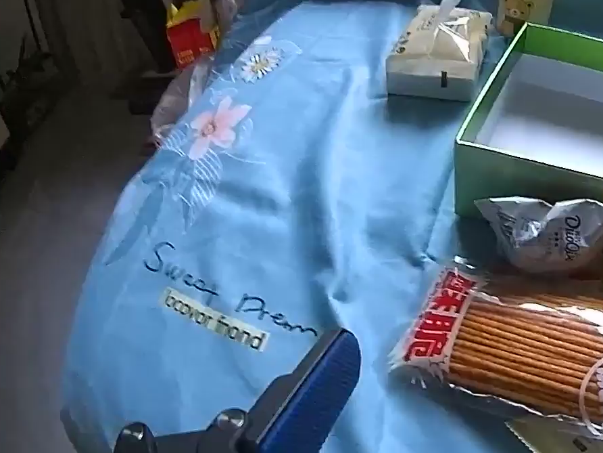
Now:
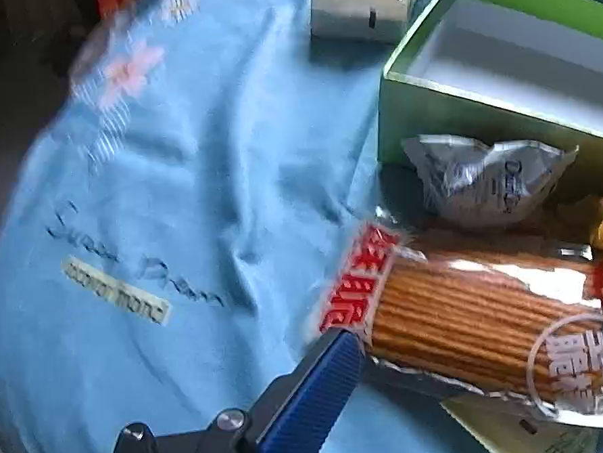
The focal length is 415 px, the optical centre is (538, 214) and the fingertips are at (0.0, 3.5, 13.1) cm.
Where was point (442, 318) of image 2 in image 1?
[510, 351]
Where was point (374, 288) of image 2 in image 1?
[452, 325]
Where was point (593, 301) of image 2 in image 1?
out of view
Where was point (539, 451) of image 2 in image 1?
out of view
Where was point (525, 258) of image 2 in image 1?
[584, 300]
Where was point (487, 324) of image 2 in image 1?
[548, 357]
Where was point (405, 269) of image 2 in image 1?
[480, 309]
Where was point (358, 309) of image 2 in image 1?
[438, 343]
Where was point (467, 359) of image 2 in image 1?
[529, 386]
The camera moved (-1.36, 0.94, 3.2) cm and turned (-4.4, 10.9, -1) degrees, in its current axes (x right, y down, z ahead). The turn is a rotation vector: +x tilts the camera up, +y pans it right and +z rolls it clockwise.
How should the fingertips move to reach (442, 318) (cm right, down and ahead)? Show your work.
In image 1: (510, 351)
Lens distortion: too large to triangulate
Estimated depth: about 18.0 cm
Right of the camera: about -4.3 cm
Down from the camera: about 4.7 cm
From the fingertips = (right, down, depth) - fingertips = (-4.3, 4.7, 18.0) - (0.0, 3.5, 13.1) = (-4.3, 1.2, 4.9) cm
If I closed now, would that point be between the fingertips? no
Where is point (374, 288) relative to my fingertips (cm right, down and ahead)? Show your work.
In image 1: (452, 325)
Lens distortion: too large to triangulate
Estimated depth: about 18.8 cm
Right of the camera: about -8.0 cm
Down from the camera: about 3.6 cm
From the fingertips = (right, down, depth) - fingertips = (-8.0, 3.6, 18.8) - (0.0, 3.5, 13.1) = (-8.0, 0.1, 5.7) cm
If I closed now, would that point be between the fingertips? no
